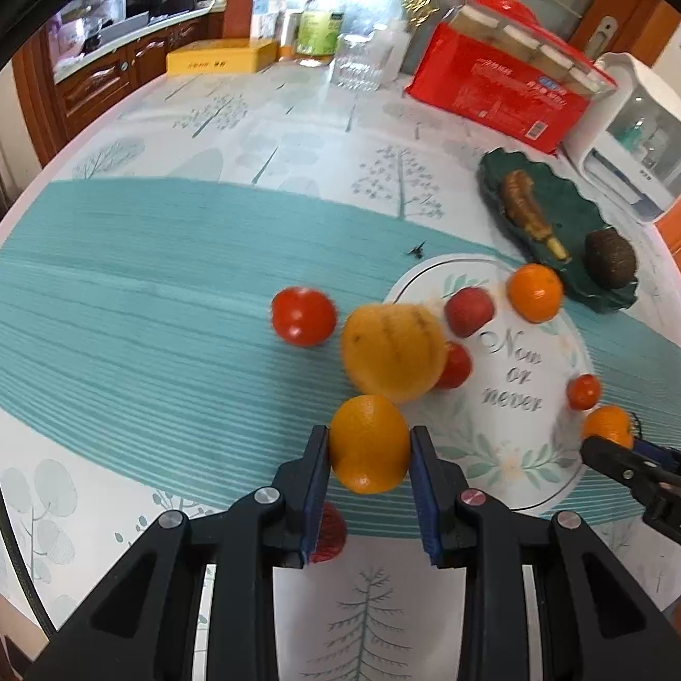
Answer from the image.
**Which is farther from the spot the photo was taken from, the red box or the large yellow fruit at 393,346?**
The red box.

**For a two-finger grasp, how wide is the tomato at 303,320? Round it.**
3 cm.

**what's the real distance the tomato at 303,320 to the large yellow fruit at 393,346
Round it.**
5 cm.

